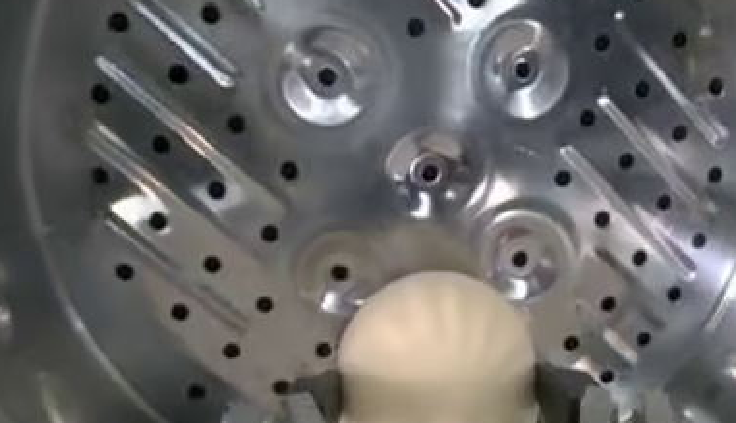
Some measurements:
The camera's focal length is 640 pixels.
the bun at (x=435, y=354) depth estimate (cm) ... 23
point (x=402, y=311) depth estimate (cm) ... 23
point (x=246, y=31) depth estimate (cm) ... 23
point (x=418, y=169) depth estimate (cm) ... 24
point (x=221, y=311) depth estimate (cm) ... 25
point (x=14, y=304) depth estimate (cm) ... 21
